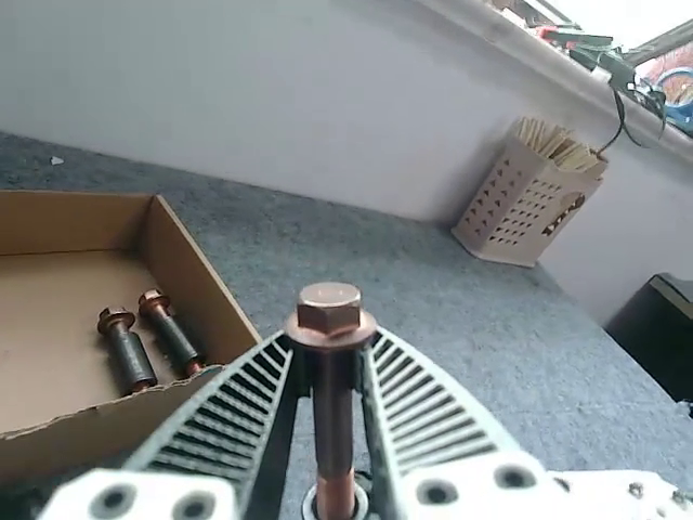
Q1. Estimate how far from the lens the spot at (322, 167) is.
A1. Roughly 558 millimetres from the viewpoint.

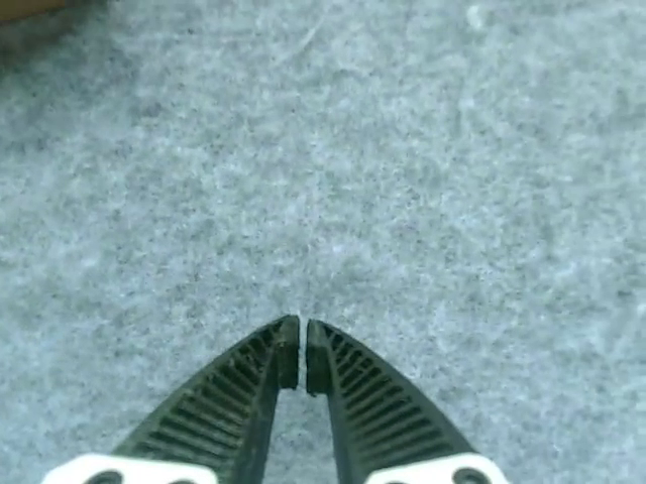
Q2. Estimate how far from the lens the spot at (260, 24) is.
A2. Roughly 158 millimetres from the viewpoint.

